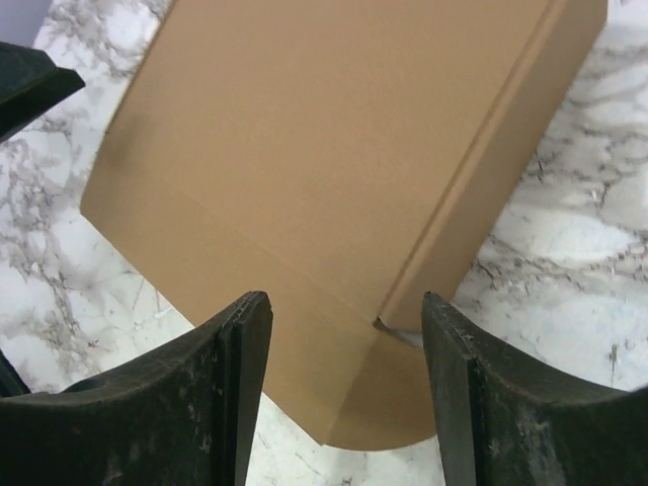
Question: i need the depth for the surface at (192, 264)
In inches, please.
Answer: About 9.8 in.

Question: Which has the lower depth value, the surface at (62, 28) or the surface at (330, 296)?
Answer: Closer: the surface at (330, 296)

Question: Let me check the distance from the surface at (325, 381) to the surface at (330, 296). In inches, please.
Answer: About 1.4 in apart.

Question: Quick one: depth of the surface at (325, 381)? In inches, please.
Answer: The surface at (325, 381) sits about 7.4 in away.

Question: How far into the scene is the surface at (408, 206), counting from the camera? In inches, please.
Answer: It's roughly 7.1 in from the lens.

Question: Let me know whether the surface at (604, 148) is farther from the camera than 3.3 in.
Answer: yes

